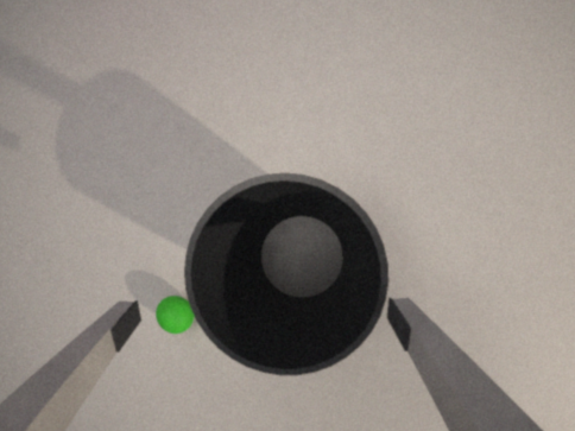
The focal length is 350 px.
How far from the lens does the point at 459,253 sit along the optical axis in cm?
21.2

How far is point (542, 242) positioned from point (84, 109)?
36.4 centimetres

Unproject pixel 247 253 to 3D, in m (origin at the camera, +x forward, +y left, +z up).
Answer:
(0.200, 0.023, -0.022)

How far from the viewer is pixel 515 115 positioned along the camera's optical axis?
8.19 inches

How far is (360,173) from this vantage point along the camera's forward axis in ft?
0.726

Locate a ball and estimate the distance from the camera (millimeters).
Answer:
(174, 315), 209 millimeters

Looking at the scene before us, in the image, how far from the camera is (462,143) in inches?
8.39

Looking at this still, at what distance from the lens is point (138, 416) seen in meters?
0.238

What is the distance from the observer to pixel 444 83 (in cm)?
21.5

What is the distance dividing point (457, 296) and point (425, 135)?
10.8 cm

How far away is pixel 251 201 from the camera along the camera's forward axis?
0.511ft

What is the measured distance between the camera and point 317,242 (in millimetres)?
220

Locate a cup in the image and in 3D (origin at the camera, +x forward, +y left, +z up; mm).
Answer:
(286, 273), at (222, 0, -37)

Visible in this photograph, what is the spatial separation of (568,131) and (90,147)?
0.369 metres

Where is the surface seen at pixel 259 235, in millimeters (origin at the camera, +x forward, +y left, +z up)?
(209, 17, -12)
